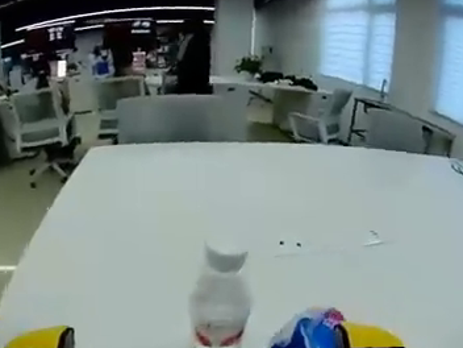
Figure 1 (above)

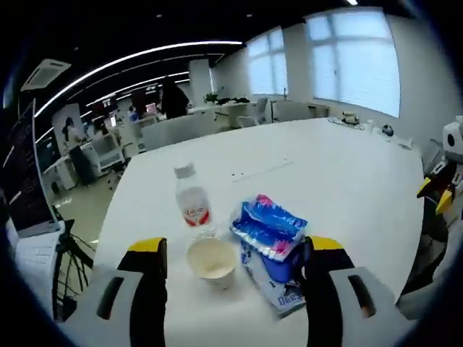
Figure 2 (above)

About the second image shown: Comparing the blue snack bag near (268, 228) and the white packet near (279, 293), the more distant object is the blue snack bag.
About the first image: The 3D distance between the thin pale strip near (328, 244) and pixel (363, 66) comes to 3.63 m.
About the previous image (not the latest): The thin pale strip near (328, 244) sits 0.50 m from the camera.
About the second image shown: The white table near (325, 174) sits 0.48 m from the camera.
